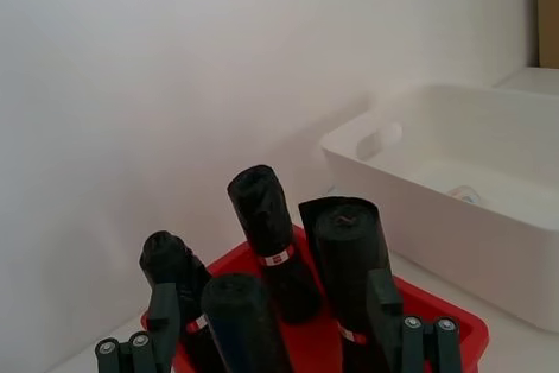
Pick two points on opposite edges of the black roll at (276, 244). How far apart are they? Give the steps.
True span ≈ 3.7 cm
Edge pixels: (255, 253), (293, 237)
Apparent span = √((293 - 255)² + (253 - 237)²) = 41 px
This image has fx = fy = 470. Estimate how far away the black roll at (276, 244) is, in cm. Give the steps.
Depth = focal length · true span / apparent span = 470 · 3.7 / 41 = 42.4 cm
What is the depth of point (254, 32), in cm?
55.1
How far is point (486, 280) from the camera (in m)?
0.404
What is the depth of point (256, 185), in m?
0.396
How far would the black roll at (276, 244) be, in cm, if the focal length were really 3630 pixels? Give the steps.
Depth = focal length · true span / apparent span = 3630 · 3.7 / 41 = 327.6 cm
